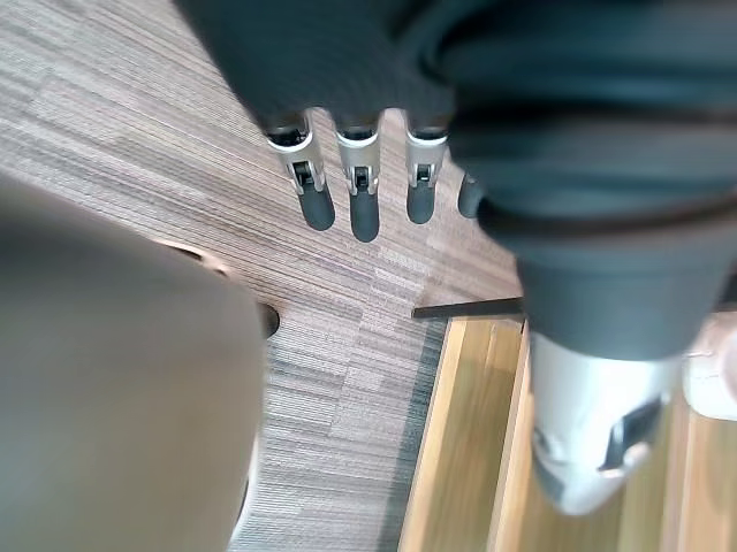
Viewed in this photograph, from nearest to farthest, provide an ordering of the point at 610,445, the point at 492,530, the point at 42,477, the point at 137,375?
the point at 610,445 → the point at 42,477 → the point at 137,375 → the point at 492,530

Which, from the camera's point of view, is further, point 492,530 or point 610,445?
point 492,530

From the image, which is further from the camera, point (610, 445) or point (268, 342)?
point (268, 342)

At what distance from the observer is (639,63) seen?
0.043 meters

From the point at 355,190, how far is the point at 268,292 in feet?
1.387

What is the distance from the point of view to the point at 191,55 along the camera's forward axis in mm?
528

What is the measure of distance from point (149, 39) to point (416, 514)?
0.801 m

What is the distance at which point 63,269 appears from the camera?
117 mm

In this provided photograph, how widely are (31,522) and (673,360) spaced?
157 mm

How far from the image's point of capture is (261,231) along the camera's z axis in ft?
1.824

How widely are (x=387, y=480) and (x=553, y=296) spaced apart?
2.111ft

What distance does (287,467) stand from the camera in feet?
1.792

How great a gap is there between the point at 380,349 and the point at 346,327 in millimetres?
78

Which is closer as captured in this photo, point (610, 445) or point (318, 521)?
point (610, 445)

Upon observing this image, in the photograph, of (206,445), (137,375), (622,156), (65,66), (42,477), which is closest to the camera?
(622,156)

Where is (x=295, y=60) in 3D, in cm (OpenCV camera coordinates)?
(-1.7, -4.6, 7.1)

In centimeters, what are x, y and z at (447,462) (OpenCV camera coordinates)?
(10.5, 27.2, 54.0)

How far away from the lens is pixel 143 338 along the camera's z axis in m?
0.139

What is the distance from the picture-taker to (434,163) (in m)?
0.158

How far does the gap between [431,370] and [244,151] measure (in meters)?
0.506

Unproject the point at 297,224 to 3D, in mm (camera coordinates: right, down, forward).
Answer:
(-137, -104, 585)

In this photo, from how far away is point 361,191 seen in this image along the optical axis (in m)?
0.169

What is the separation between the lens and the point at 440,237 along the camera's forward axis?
713 mm
